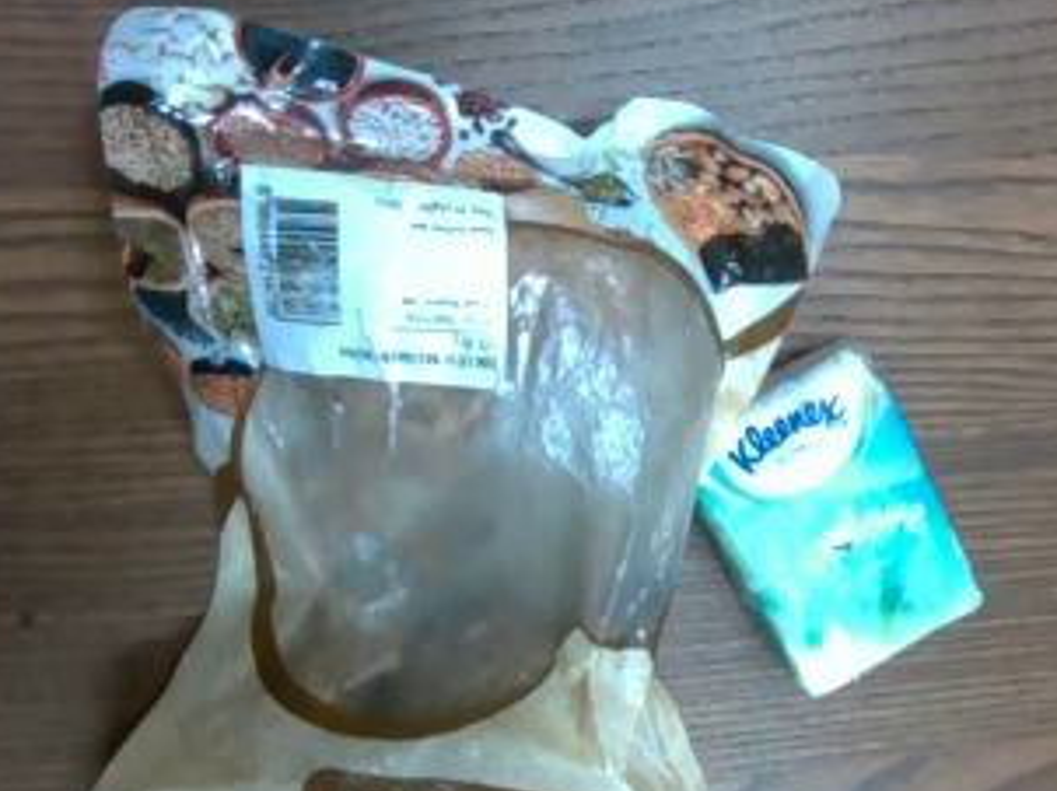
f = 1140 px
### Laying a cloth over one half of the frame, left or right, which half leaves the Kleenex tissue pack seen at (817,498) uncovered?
left

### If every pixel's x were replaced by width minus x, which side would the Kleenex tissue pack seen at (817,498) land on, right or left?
left

